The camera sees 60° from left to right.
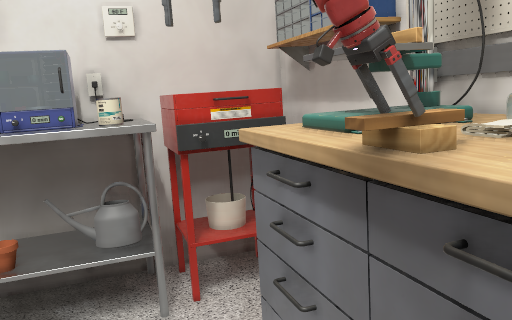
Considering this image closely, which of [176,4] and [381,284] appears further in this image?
[176,4]

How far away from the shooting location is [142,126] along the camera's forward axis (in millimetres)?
1911

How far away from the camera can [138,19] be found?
97.06 inches

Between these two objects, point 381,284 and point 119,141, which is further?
point 119,141

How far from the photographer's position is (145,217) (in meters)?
2.20

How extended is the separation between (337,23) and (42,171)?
215.1 centimetres

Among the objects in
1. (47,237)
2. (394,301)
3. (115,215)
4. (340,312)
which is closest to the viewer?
(394,301)

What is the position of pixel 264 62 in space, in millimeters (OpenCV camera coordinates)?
(52, -599, 2739)

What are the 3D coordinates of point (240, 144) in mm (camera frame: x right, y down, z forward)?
(-74, -74, 2142)

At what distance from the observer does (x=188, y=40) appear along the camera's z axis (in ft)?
8.43

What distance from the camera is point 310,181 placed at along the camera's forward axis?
100.1 cm

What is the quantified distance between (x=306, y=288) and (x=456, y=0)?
3.277 ft

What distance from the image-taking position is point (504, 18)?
123.6 centimetres

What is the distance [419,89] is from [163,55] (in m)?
1.69

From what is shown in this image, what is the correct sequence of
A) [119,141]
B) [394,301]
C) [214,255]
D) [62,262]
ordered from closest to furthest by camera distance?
[394,301] → [62,262] → [119,141] → [214,255]

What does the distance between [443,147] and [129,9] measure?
2.14m

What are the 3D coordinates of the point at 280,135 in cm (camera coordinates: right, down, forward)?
(6.0, -6.0, 109.1)

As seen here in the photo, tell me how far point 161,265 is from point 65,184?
81.4 cm

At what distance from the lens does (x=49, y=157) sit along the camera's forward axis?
2.40 meters

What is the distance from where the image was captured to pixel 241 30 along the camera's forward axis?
266.7 centimetres

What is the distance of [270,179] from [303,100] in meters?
1.36

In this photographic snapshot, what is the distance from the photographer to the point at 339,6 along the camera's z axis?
673 mm

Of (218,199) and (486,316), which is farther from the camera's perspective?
(218,199)
